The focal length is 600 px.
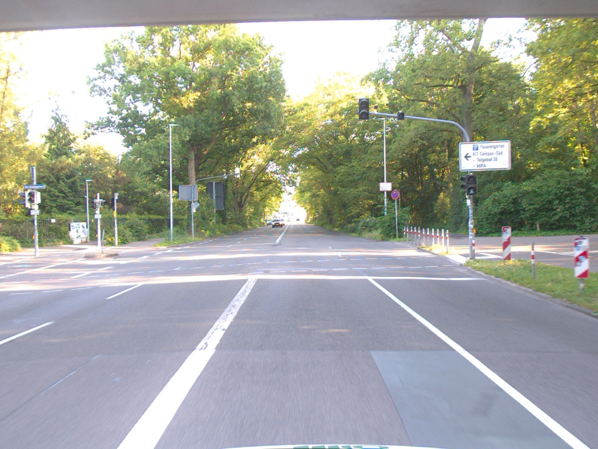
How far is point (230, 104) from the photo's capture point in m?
51.0

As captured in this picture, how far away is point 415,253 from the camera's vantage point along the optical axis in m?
26.7

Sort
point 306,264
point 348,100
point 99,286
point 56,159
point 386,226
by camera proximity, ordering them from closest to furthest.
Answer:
point 99,286, point 306,264, point 386,226, point 56,159, point 348,100

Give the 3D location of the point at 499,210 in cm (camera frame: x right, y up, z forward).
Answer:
(1327, 90, 3965)

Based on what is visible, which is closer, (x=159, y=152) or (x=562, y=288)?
(x=562, y=288)

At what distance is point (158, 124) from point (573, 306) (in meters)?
53.6

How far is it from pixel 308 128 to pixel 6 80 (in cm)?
3835

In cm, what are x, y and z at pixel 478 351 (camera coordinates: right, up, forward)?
(213, -144, 715)

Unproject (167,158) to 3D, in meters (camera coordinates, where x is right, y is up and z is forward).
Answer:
(-10.46, 5.00, 48.18)

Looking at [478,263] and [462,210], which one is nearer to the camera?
[478,263]

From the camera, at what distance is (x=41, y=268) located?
2443cm

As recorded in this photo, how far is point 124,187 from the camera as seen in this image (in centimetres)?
7898

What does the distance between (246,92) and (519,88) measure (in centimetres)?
2217

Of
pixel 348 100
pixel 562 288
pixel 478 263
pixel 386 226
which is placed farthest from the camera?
pixel 348 100

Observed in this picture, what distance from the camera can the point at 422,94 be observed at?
184ft

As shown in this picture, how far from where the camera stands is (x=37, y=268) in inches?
943

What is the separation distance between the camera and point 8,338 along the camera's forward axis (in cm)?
892

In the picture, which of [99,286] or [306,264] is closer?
[99,286]

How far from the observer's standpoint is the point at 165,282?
53.5 ft

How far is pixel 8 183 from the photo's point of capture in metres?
42.1

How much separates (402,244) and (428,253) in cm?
869

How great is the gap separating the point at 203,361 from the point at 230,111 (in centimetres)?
4731

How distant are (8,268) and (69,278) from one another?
22.2ft
